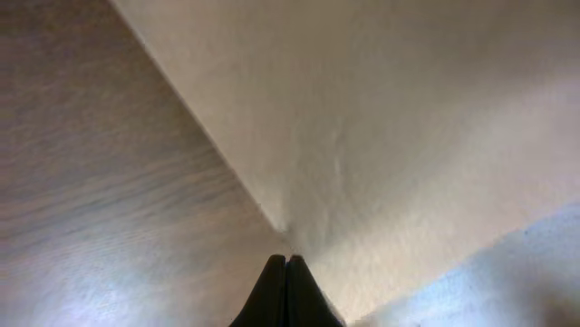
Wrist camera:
i need the depth for the cardboard at [409, 118]
In inches, please. Reply in plain English.
Answer: That's 7.8 inches.
closer one? the surface at [164, 39] / the surface at [410, 212]
Reply in plain English.
Answer: The closer one is the surface at [164, 39].
If I'm looking through this camera, how far away is the surface at [27, 141], in inches? Reply in plain English.
Answer: That's 6.7 inches.
How far does the camera sit from the surface at [97, 311], in inches? Reply in plain English.
Answer: The camera is 8.4 inches from the surface at [97, 311].
Compare the surface at [167, 168] with the surface at [206, 292]: which one is closer to the camera? Reply in plain English.
Answer: The surface at [167, 168] is closer.
the depth at the surface at [436, 282], in inches? Reply in plain English.
Answer: About 9.9 inches.
Could you tell me how far apart the surface at [167, 168] and the surface at [27, 141] really are, in inches? Reply in plain English.
Answer: My estimate is 3.1 inches.
